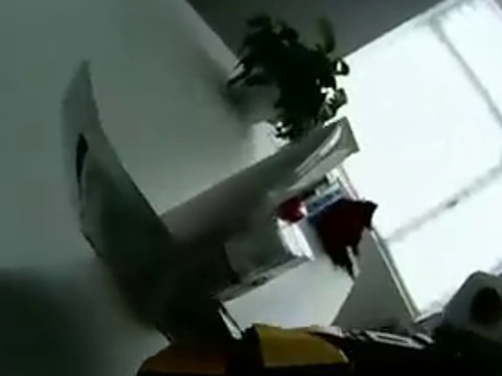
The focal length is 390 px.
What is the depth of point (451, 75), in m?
2.31
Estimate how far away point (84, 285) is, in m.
0.23
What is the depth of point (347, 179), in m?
2.47
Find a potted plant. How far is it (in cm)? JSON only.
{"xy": [285, 77], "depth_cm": 101.4}
